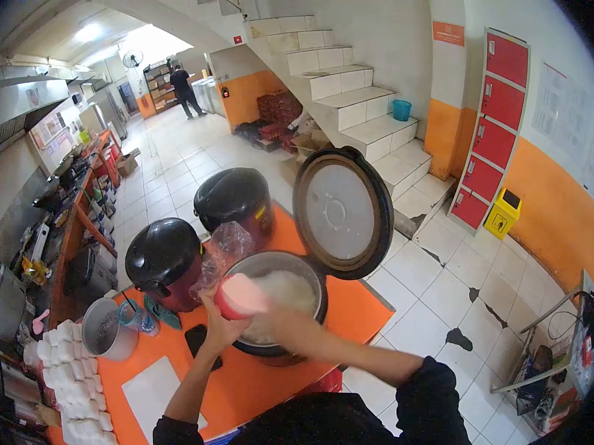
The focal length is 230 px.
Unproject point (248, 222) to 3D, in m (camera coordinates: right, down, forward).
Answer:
(-0.155, -0.001, 0.716)

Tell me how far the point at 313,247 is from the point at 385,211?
224mm

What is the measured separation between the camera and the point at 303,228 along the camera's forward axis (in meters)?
0.55

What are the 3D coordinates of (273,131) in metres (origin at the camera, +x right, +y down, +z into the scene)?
(-0.322, -1.298, 3.070)

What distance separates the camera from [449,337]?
1.18 m

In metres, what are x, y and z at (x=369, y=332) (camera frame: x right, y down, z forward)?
(0.230, 0.340, 0.628)

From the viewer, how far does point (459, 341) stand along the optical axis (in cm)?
112.3

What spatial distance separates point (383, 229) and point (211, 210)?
520 millimetres

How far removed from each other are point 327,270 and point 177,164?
3.64 metres

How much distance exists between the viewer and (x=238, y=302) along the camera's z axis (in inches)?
14.98

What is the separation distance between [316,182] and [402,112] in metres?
2.12

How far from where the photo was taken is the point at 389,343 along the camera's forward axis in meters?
1.22

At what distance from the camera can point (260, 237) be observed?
0.73 meters

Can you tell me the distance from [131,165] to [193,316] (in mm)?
4259

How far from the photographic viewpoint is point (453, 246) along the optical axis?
1690 mm

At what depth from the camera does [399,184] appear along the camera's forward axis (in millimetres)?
1775

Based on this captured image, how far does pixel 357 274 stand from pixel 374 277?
1.32m

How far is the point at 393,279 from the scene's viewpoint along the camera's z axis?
1598 millimetres
